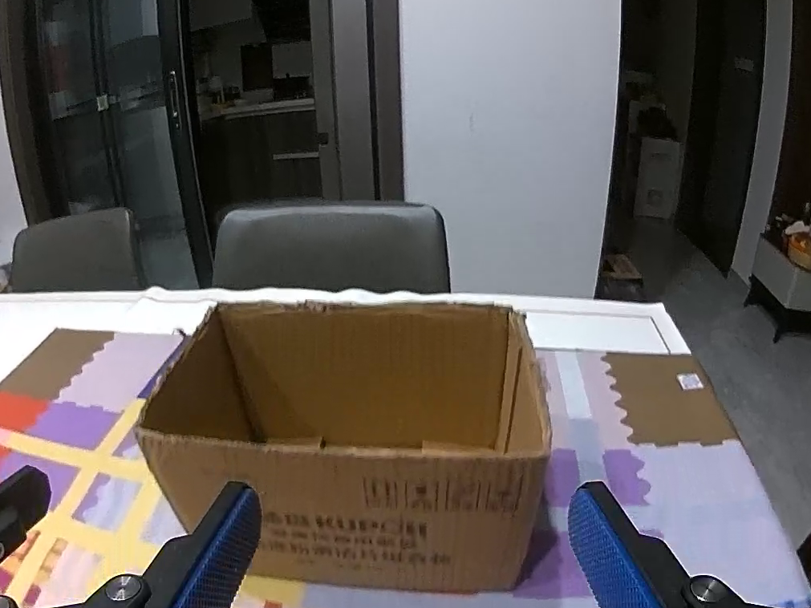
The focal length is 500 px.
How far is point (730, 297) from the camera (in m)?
2.215
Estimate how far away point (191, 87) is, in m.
1.361
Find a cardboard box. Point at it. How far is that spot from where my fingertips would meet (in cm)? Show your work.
Where the fingertips would meet: pixel (419, 487), depth ~ 12.9 cm
Cardboard box: pixel (387, 434), depth ~ 42.3 cm
Forward = object depth - fingertip depth = 42.3 - 12.9 = 29.4 cm
Right of the fingertips ~ -2.5 cm
Down from the fingertips ~ 3.5 cm
Straight-line distance = sqrt(forward**2 + right**2 + down**2) = sqrt(29.4**2 + (-2.5)**2 + 3.5**2) = 29.7 cm
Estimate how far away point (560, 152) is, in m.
1.252
